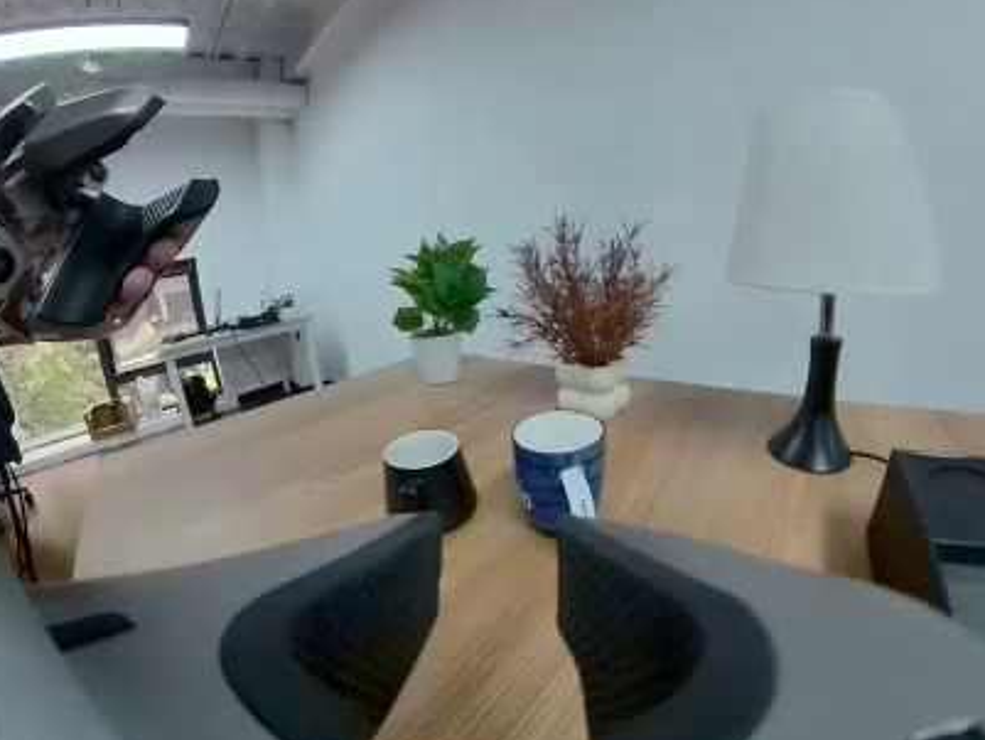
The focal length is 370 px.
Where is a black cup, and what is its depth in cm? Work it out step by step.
Pixel: (423, 473)
Endpoints: (384, 480), (470, 480)
Apparent span = 470 - 384 = 86 px
Real span ≈ 7.7 cm
Depth = focal length × real span / apparent span = 370 × 7.7 / 86 = 33.1 cm
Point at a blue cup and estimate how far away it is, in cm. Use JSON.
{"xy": [558, 463], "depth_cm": 26.6}
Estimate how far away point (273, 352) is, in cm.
303.8
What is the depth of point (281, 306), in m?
2.40
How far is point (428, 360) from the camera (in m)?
0.72
